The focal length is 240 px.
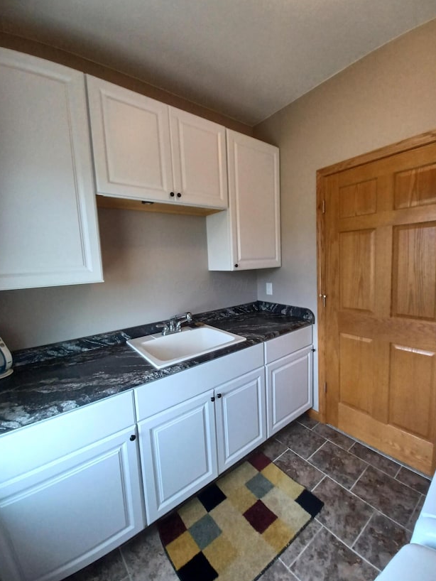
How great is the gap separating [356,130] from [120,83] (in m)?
1.53

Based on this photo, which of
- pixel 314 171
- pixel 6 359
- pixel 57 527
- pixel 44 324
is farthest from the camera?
pixel 314 171

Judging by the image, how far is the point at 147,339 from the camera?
1.66 metres

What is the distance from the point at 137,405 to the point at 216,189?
1357 mm

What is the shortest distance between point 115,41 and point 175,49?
0.32 metres

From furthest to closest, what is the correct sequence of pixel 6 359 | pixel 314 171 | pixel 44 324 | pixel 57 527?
pixel 314 171
pixel 44 324
pixel 6 359
pixel 57 527

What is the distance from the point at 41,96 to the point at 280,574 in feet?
7.70

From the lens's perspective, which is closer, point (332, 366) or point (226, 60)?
point (226, 60)

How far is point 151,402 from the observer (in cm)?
117

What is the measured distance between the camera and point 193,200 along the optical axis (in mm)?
1538

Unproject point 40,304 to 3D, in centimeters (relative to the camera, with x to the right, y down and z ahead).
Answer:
(-100, 8, 138)

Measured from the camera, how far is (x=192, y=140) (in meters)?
1.50

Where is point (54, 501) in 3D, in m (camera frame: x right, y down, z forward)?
(-0.64, 0.82, 0.97)

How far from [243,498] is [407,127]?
232 centimetres

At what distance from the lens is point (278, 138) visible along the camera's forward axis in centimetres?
200

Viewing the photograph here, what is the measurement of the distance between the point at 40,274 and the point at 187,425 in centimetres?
103

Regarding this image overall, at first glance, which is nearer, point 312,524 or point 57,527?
point 57,527

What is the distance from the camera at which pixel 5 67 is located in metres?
0.98

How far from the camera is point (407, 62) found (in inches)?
51.3

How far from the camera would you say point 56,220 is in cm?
113

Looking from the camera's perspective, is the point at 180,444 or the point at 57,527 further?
the point at 180,444

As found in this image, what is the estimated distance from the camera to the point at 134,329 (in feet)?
5.55

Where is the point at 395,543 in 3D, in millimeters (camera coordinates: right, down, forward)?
(837, 1192, 1175)
